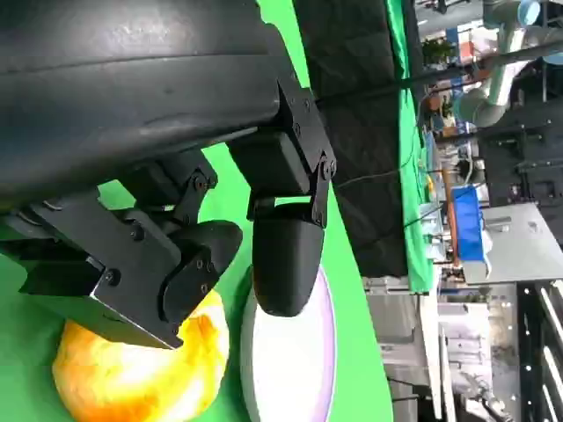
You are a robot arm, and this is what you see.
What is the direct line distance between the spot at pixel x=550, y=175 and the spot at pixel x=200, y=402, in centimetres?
253
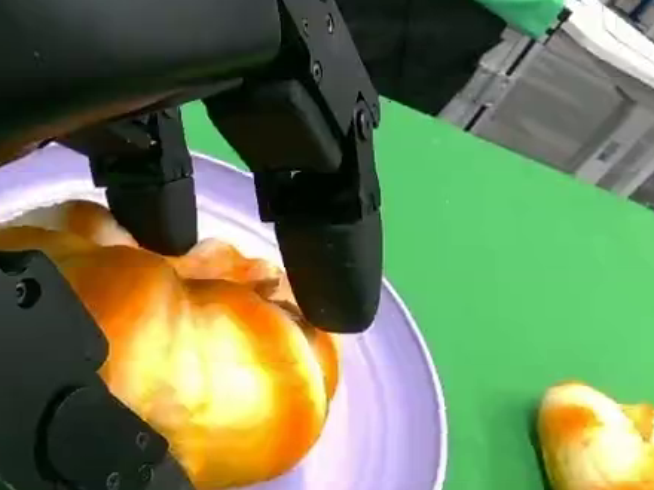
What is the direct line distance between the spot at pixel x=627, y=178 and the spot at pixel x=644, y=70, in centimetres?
146
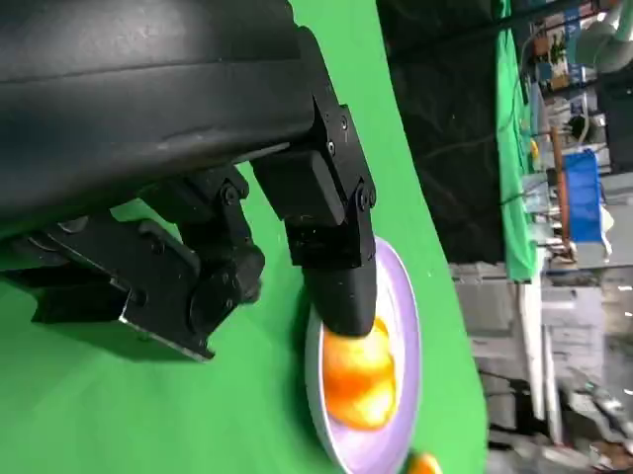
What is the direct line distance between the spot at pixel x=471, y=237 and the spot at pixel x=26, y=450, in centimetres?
107
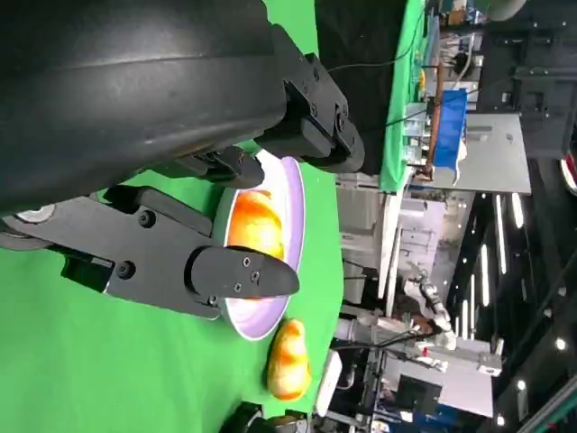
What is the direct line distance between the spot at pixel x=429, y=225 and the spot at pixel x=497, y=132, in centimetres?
516
